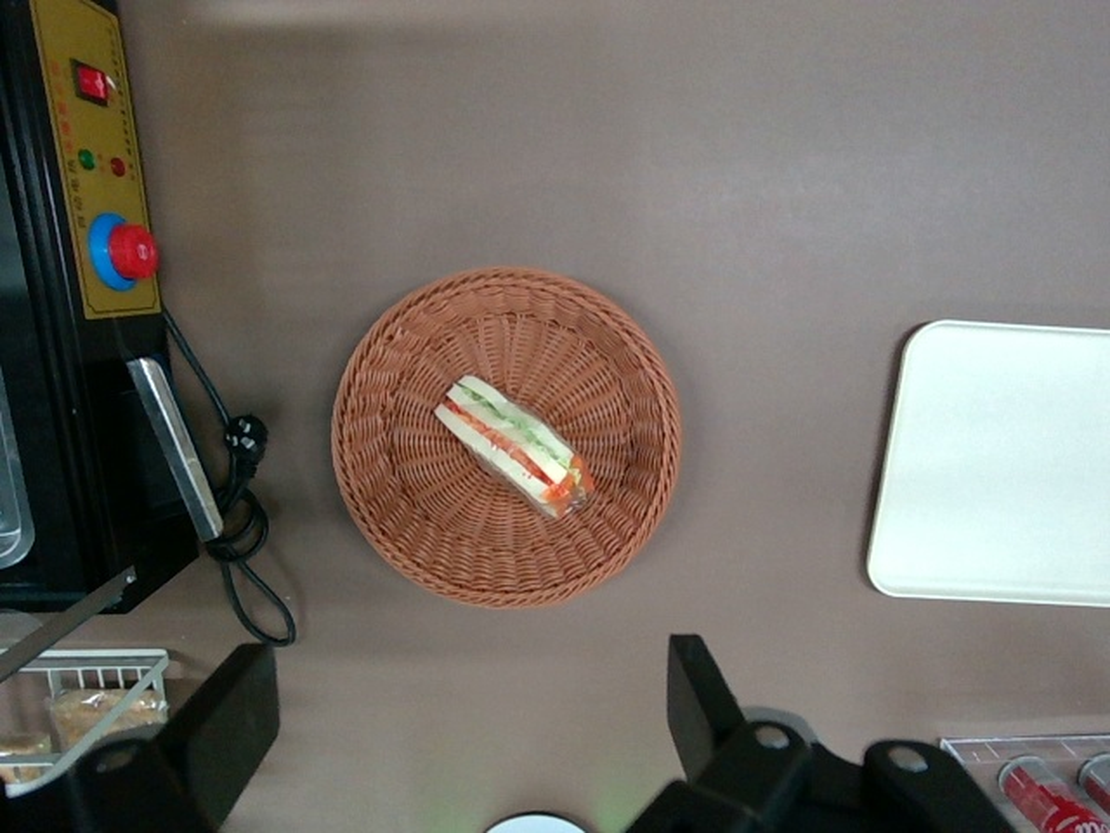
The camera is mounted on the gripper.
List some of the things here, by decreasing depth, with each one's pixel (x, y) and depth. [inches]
1. packaged bread: [75, 712]; 25.2 in
2. white rectangular tray: [996, 481]; 24.8 in
3. brown wicker basket: [554, 344]; 23.2 in
4. wrapped sandwich: [509, 439]; 20.5 in
5. black toaster oven: [89, 493]; 19.6 in
6. clear plastic bin: [16, 526]; 19.4 in

